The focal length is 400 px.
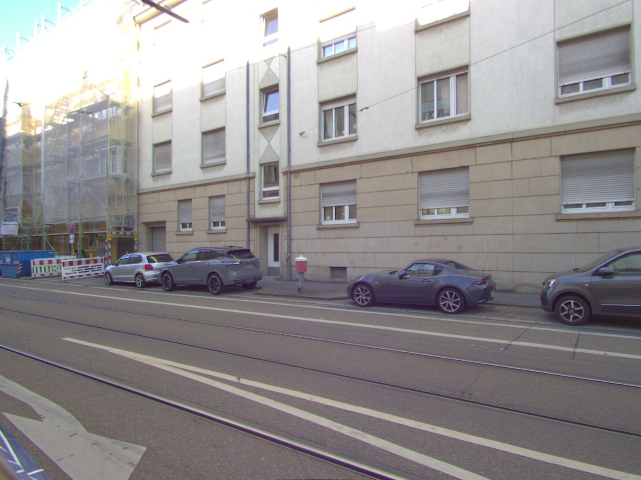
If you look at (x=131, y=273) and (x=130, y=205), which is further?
(x=130, y=205)

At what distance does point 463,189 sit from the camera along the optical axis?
42.7ft

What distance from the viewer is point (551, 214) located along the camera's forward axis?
11.5 meters

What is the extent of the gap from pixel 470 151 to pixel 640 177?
4381 millimetres

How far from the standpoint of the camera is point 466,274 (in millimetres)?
9406

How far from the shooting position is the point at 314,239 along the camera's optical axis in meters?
16.1

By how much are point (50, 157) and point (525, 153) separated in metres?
27.3

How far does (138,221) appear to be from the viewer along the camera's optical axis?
75.8 ft

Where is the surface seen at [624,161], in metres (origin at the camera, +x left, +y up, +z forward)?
(-8.13, 2.05, 10.70)

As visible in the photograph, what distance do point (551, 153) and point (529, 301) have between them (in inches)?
166

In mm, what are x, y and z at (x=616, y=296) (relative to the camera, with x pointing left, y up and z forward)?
(-5588, -1044, 7564)

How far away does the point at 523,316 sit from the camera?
901 cm

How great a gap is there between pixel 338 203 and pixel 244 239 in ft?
16.9

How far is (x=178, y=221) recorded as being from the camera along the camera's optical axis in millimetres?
21127

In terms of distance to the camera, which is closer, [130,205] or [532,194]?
[532,194]

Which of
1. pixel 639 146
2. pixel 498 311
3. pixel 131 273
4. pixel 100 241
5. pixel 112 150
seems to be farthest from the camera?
pixel 100 241

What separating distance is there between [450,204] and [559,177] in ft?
10.4

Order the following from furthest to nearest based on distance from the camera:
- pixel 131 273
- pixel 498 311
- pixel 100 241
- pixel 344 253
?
pixel 100 241 > pixel 131 273 > pixel 344 253 > pixel 498 311

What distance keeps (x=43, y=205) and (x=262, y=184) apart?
56.4 ft

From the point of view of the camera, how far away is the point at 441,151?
1323 cm

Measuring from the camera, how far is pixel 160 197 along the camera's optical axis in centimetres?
2189

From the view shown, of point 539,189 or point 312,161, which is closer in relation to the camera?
point 539,189

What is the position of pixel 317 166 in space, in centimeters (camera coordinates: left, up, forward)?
(13, 286, 1591)
